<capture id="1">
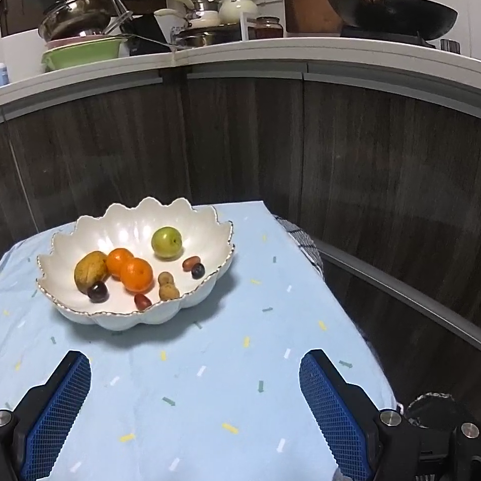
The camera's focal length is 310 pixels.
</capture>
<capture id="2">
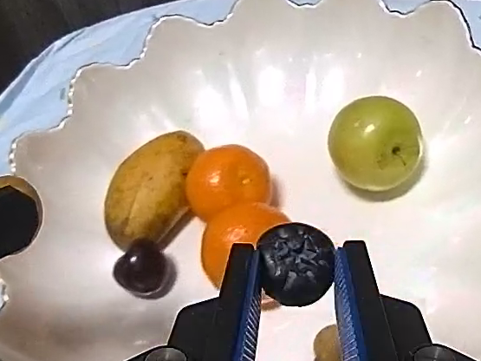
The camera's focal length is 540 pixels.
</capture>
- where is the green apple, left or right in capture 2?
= right
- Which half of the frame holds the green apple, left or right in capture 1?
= left
